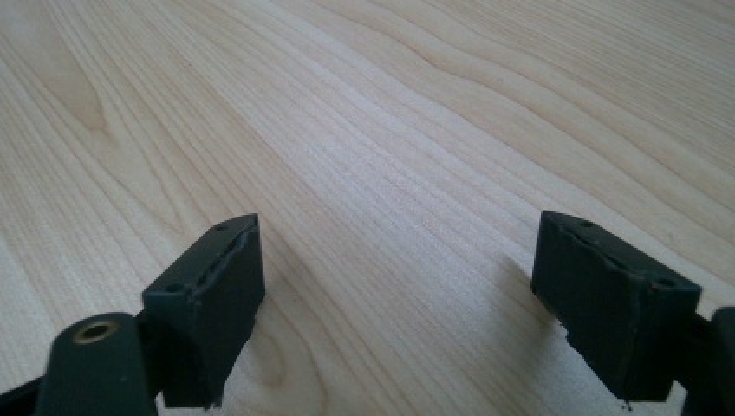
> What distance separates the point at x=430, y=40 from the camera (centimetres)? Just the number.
15.3
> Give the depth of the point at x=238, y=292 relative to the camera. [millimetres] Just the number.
75
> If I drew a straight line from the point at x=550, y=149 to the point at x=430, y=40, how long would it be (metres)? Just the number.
0.066
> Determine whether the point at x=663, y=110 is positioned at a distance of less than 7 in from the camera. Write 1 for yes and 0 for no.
1
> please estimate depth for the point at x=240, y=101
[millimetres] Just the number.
137
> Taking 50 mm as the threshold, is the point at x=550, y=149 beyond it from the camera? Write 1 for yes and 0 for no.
1
